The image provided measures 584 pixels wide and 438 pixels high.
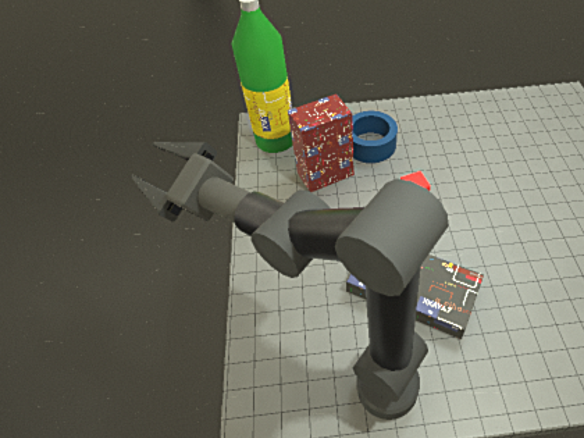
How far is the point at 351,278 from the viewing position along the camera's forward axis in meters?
0.731

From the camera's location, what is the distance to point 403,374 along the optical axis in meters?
0.540

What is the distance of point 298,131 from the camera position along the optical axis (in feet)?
2.599

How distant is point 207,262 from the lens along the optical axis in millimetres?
1618

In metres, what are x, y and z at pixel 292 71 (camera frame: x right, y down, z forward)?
(0.004, -0.715, 2.239)

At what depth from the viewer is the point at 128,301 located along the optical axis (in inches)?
61.61

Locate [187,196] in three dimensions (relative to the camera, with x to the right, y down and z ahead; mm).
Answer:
(-123, -27, 570)

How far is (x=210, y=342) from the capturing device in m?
1.439

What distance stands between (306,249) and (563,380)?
0.454 meters

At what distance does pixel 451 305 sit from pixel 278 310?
0.269 metres

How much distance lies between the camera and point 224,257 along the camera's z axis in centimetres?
162.0

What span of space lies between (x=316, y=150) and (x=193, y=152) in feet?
0.878

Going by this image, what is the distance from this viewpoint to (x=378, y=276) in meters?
0.362

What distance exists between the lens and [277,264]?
512mm

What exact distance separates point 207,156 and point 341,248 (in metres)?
0.303

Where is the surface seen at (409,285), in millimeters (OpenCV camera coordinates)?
(102, 58, 396)

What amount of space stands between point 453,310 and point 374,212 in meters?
0.390
